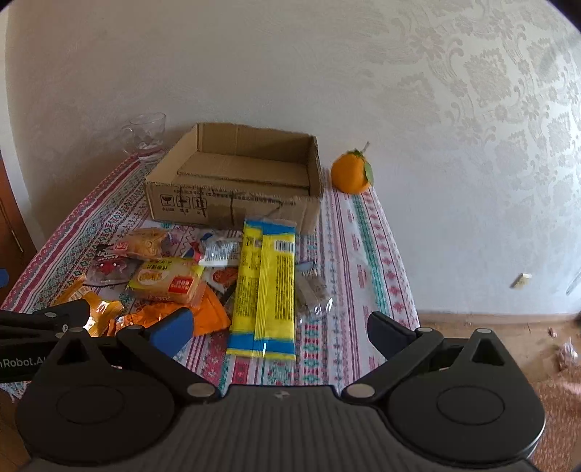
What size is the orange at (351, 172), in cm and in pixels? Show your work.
True size ≈ 8.7 cm
Opposite edges: (349, 150), (353, 194)
Size in pixels = sqrt((353 - 349)^2 + (194 - 150)^2) = 44 px
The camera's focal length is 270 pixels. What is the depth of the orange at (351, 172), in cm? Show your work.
Depth = focal length * true size / size in pixels = 270 * 8.7 / 44 = 53.4 cm
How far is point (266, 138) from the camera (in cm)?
53.2
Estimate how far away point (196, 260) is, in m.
0.29
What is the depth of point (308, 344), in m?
0.27
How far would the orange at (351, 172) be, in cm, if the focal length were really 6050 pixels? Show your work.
Depth = focal length * true size / size in pixels = 6050 * 8.7 / 44 = 1196.2 cm
